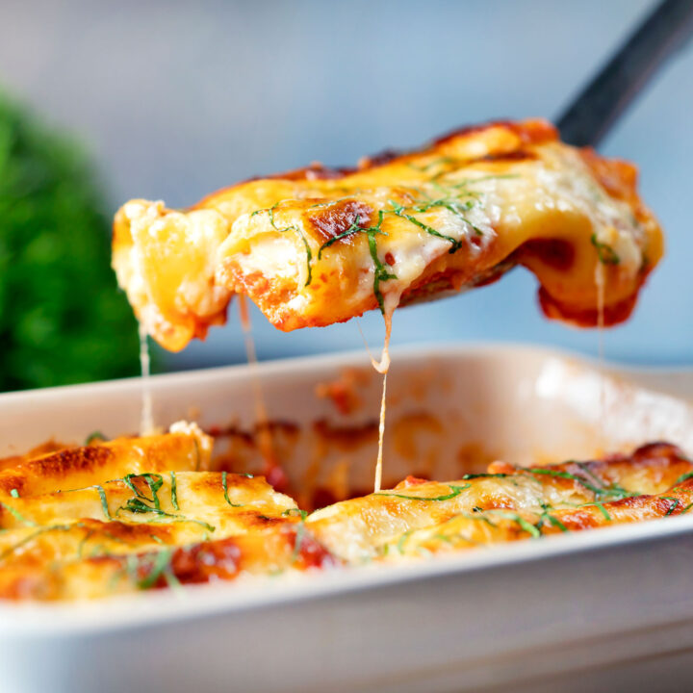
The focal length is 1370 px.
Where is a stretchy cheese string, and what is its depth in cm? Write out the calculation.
Pixel: (383, 401)
Edge pixels: (375, 492), (389, 307)
Apparent span = sqrt((389 - 375)^2 + (492 - 307)^2) = 186 px
Physical span ≈ 4.1 cm
Depth = focal length * physical span / apparent span = 1370 * 4.1 / 186 = 30.2 cm
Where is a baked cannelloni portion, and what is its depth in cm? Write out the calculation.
Pixel: (394, 236)
Edge pixels: (113, 263), (648, 213)
Apparent span = sqrt((648 - 113)^2 + (263 - 213)^2) = 537 px
Physical span ≈ 12.5 cm
Depth = focal length * physical span / apparent span = 1370 * 12.5 / 537 = 31.9 cm
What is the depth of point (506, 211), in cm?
31.7
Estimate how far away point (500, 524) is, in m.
0.269
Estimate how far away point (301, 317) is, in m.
0.291
